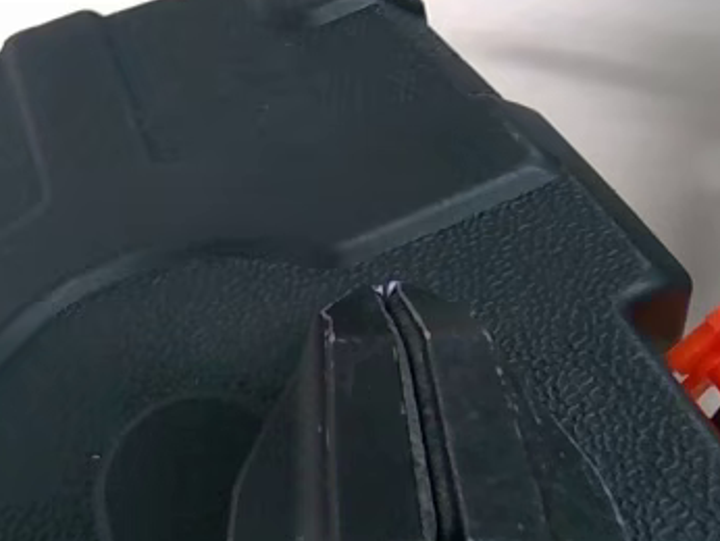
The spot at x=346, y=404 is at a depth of 70 millimeters.
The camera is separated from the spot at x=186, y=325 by 103 millimeters.
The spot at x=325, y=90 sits 131 millimeters from the camera.
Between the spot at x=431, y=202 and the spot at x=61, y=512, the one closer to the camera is the spot at x=61, y=512.
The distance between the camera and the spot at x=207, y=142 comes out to 125 millimeters.
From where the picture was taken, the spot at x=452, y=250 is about 109 millimeters away.
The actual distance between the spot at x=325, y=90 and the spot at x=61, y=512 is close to 75 millimeters.
